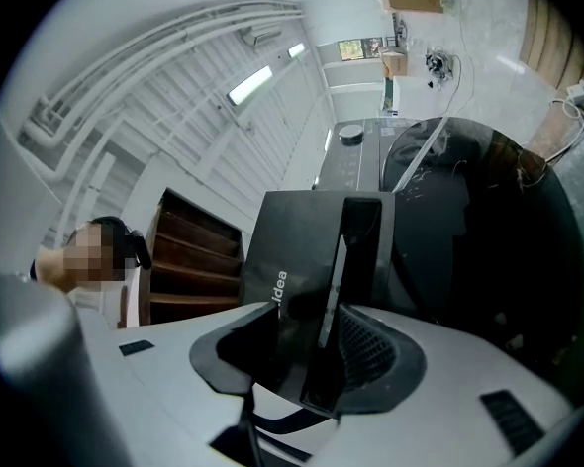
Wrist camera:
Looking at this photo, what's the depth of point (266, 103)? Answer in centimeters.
About 238.6 cm from the camera.

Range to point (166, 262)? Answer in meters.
It's 1.218 m away.

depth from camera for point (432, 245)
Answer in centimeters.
Depth: 15.6 cm.

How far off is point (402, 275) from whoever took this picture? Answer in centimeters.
Close to 16.9 cm.

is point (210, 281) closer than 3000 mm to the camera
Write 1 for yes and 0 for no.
1

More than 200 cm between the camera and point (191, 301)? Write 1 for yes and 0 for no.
0

